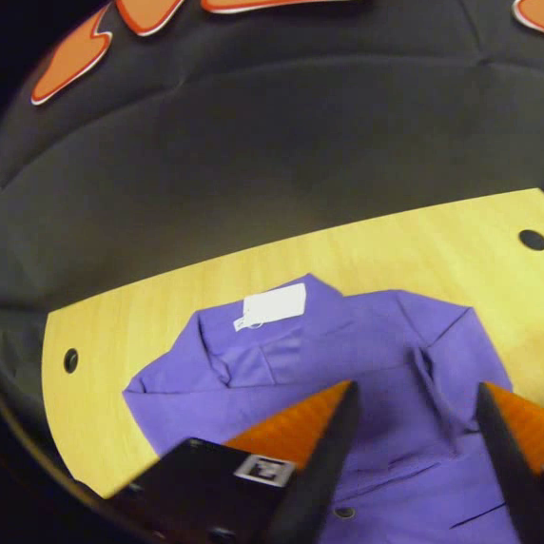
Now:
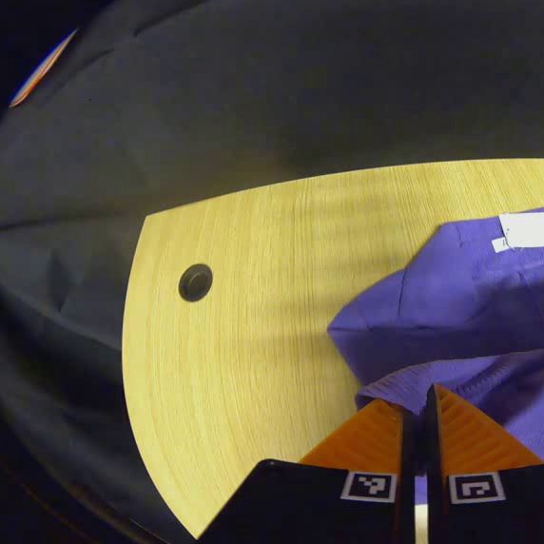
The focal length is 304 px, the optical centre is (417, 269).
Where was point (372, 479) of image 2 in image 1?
on the gripper
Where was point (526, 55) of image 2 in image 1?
[181, 155]
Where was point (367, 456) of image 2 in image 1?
on the gripper
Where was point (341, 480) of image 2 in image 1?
on the gripper
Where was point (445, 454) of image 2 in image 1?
on the gripper
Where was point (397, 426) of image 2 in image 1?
on the gripper
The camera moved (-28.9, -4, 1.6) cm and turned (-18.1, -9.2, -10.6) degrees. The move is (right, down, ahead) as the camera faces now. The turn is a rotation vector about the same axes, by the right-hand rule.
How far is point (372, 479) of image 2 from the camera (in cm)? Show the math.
In image 1: it moves with the camera, so can't triangulate
Estimated depth ~ 6.5 cm
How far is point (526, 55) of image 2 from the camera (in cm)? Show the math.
In image 1: (181, 155)
Lens distortion: too large to triangulate
Estimated depth ~ 19.8 cm
